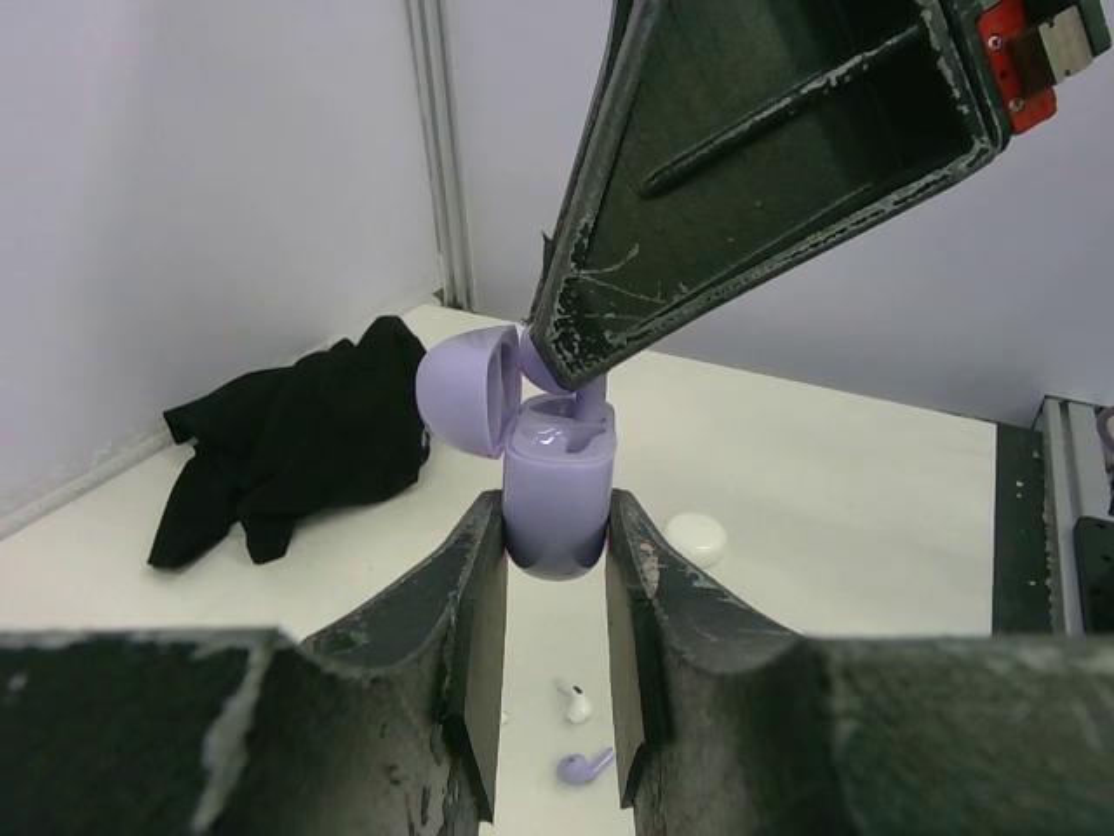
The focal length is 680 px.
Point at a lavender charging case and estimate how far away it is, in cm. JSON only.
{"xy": [554, 439], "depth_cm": 12.3}
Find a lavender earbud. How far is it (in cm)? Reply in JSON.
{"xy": [575, 770], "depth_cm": 36.5}
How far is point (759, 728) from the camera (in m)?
0.046
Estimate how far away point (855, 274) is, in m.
0.724
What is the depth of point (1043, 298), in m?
0.651
